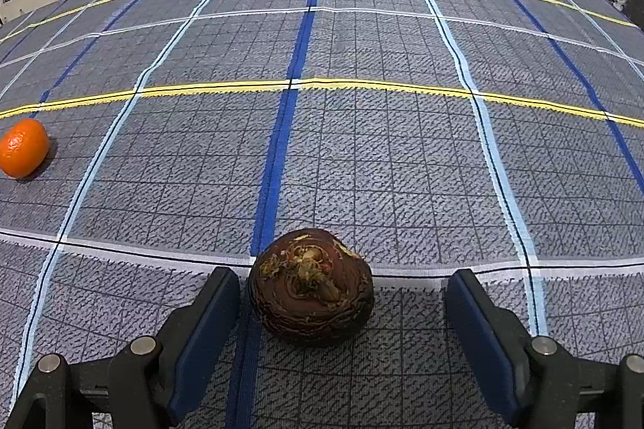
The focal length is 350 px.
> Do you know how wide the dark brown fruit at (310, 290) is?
~3.8 centimeters.
